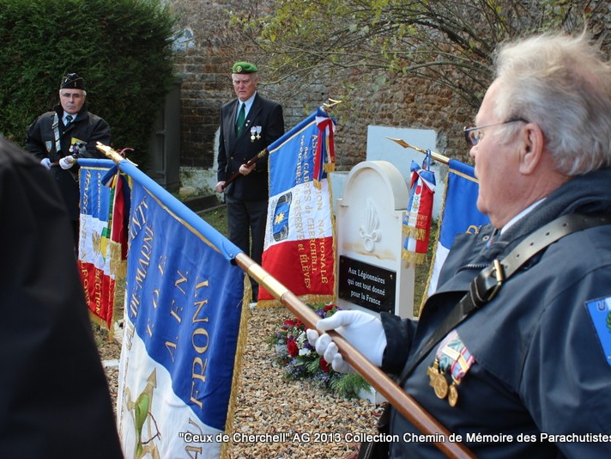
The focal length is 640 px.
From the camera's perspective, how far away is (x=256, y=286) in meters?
6.38

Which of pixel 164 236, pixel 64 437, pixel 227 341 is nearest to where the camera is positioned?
pixel 64 437

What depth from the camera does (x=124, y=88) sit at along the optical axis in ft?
35.4

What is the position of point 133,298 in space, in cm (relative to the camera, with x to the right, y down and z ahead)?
(-75, 30, 278)

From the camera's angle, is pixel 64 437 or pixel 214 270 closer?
pixel 64 437

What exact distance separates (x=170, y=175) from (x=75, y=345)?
39.5 feet

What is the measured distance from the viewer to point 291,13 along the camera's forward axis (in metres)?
6.62

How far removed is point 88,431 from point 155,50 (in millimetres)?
11485

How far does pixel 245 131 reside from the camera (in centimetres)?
636

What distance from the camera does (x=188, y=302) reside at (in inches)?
89.2

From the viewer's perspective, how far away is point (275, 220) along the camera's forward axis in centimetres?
581

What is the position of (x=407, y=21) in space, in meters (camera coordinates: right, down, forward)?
(0.99, -2.03, 6.33)

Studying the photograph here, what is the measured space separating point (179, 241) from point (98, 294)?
324cm

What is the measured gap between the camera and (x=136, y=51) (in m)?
11.2

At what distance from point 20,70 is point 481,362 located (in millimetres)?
9980

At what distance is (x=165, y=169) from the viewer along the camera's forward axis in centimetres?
1246

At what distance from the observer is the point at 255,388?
14.7 feet

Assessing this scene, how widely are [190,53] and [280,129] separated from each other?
676 centimetres

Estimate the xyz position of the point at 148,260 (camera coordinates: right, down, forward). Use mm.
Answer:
(-650, 126, 2665)

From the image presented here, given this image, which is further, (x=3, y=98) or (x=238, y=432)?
(x=3, y=98)

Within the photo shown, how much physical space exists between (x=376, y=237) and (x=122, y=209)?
1.75 m

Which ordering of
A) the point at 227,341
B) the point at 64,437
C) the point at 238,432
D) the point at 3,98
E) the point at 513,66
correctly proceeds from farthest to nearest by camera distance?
the point at 3,98 → the point at 238,432 → the point at 227,341 → the point at 513,66 → the point at 64,437

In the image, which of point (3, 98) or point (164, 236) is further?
point (3, 98)
